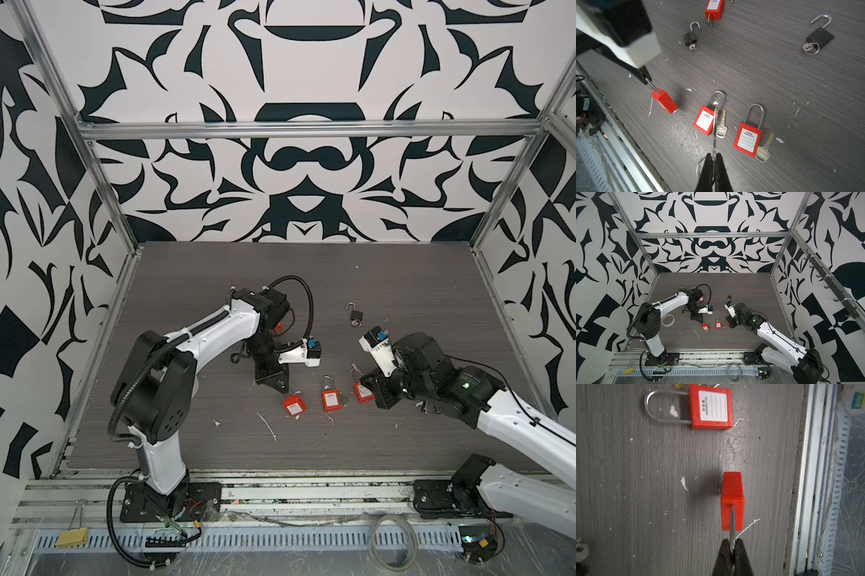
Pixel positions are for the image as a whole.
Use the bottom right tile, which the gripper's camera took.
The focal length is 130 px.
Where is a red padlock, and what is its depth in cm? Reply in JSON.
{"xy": [732, 501], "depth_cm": 10.7}
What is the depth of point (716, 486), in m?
0.168
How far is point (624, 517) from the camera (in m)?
0.132
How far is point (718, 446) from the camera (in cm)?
16.4
